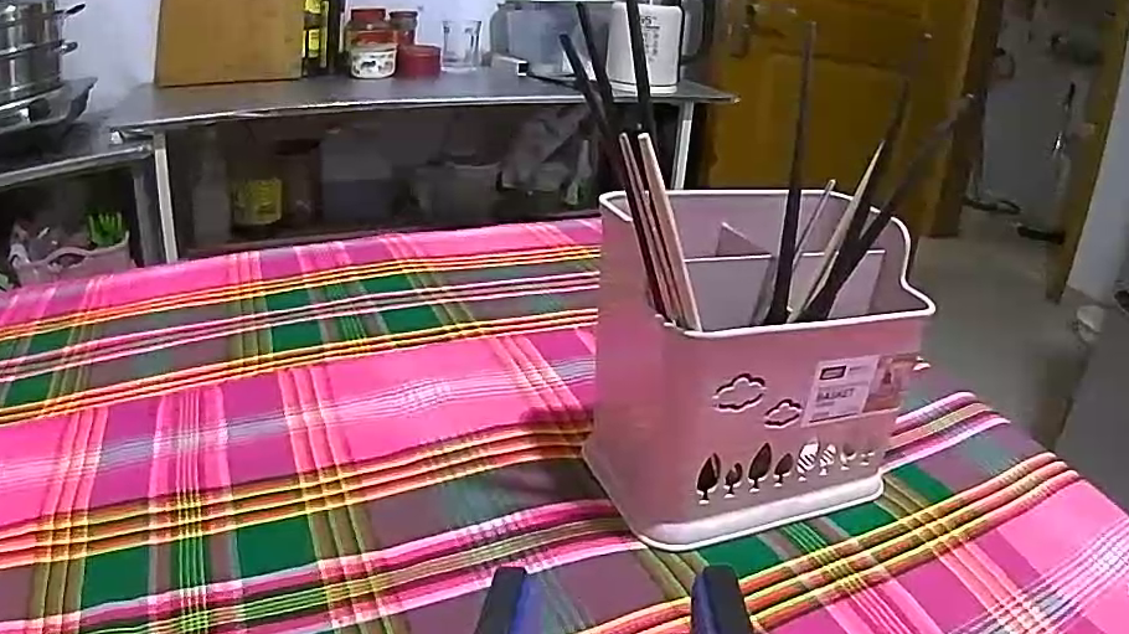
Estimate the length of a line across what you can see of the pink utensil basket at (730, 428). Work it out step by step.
Real size ~ 18.0 cm
Edges: (748, 534), (771, 190)
Size in the image = sqrt((771 - 748)**2 + (534 - 190)**2) = 345 px
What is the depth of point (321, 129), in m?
1.474
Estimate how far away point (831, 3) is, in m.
1.597
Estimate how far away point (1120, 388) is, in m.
1.078
